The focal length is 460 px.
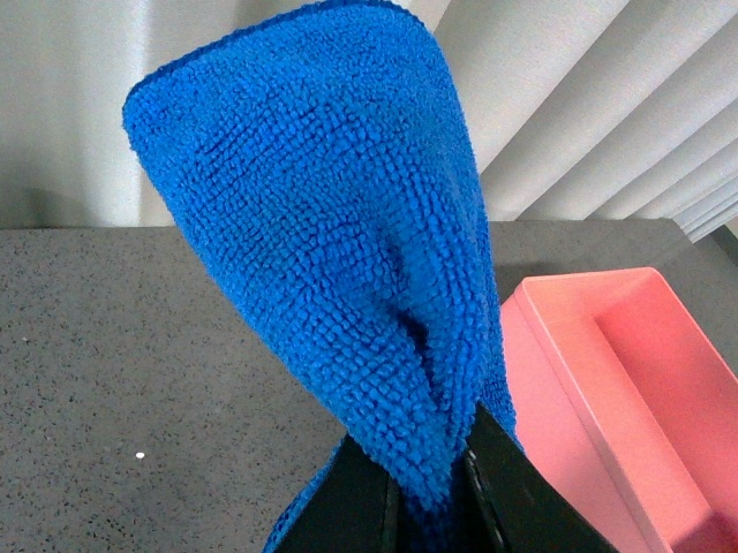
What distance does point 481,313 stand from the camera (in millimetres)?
79

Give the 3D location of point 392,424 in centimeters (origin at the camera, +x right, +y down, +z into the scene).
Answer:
(0.4, 2.1, 6.9)

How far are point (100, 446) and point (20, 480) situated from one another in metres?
0.04

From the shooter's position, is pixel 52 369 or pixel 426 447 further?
pixel 52 369

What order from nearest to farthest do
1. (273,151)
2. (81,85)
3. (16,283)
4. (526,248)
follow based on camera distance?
(273,151)
(81,85)
(16,283)
(526,248)

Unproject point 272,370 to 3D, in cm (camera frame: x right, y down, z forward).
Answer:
(-8.1, 7.3, 38.8)

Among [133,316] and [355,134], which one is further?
[133,316]

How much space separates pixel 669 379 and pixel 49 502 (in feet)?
1.99

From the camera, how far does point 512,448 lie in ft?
0.24

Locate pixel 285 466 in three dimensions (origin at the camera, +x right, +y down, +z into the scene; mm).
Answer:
(-63, 139, 348)

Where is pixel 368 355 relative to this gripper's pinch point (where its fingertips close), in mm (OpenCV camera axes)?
(-9, -10, -28)

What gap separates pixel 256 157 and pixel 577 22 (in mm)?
382

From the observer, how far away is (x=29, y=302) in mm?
339

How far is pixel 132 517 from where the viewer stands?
29.1 centimetres

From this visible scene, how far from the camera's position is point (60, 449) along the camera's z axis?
0.29 m

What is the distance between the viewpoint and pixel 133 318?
1.195 feet

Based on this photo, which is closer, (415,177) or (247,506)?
(415,177)

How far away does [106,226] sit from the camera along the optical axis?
413mm

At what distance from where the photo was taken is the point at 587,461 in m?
0.37

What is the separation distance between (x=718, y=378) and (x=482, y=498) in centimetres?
57.0

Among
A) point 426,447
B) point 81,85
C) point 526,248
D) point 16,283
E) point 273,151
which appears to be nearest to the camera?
point 426,447

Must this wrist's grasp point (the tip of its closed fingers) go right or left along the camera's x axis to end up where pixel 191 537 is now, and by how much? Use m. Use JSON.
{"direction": "left", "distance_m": 0.124}

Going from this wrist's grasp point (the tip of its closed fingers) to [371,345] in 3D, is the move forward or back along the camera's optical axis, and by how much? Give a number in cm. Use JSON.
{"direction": "back", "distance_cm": 2.7}

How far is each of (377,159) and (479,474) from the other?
56 millimetres

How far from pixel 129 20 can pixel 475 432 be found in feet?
0.97

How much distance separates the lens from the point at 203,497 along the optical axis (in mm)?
314

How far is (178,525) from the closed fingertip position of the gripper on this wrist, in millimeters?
275
